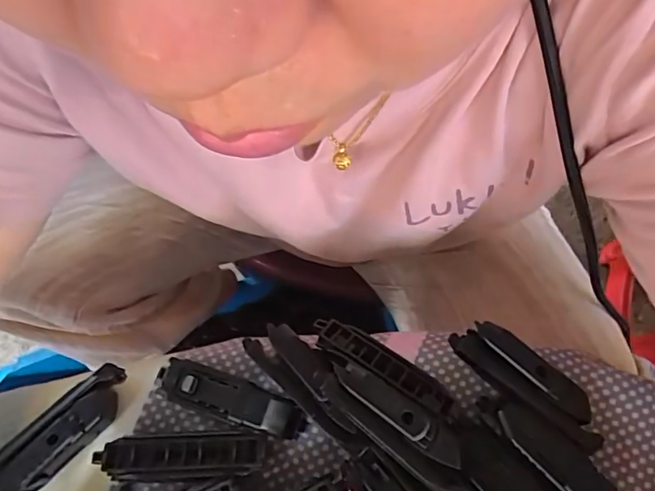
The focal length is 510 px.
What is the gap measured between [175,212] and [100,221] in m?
0.065

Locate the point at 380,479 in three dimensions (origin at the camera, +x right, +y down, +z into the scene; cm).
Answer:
(2.4, 10.6, 23.2)

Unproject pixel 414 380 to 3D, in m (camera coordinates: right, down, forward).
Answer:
(0.042, 0.065, 0.246)

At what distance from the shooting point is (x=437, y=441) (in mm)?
219

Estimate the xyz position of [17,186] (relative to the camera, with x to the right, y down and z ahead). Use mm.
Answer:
(-157, -30, 259)

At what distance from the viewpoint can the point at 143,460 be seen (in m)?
0.234

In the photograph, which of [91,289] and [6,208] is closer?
[6,208]

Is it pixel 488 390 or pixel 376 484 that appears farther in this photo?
pixel 488 390

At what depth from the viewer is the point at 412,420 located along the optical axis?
0.720ft

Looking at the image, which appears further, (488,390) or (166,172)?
(166,172)

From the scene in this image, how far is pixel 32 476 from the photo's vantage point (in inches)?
9.37

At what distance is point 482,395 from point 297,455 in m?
0.099

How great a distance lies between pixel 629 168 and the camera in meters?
0.201

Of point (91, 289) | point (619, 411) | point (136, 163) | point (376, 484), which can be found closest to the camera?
point (376, 484)

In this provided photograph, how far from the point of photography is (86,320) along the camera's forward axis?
0.408 m

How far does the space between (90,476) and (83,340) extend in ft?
0.915

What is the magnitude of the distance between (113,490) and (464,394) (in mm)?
182

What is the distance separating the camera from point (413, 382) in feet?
0.806

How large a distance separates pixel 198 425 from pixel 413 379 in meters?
0.112

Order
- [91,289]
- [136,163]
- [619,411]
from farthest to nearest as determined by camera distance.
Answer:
[91,289] → [136,163] → [619,411]

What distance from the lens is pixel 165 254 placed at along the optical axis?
45.6 cm

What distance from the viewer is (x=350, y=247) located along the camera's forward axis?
34.1 centimetres

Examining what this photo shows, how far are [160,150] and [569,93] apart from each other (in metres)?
0.205
